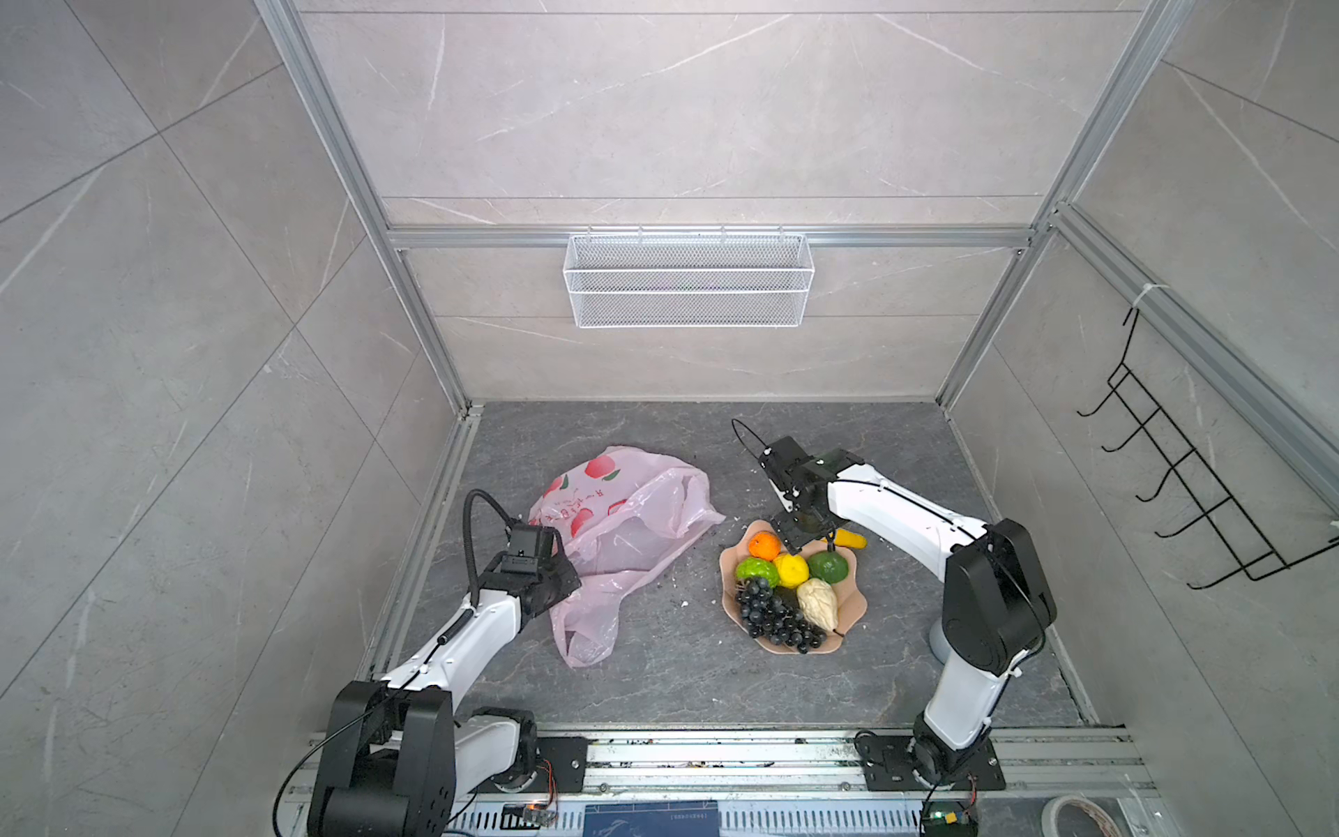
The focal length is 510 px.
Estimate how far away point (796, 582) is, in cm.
88.4
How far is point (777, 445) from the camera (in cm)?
75.2
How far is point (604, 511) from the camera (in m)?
0.918
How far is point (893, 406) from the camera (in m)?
1.235
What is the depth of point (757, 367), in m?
1.193
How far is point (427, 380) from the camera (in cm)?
114.0
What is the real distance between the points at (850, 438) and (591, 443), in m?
0.592
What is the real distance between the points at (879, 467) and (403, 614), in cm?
99.0
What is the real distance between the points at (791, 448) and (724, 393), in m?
0.516
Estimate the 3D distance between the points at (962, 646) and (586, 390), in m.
0.959
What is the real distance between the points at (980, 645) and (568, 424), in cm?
92.1
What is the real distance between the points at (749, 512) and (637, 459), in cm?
25.4
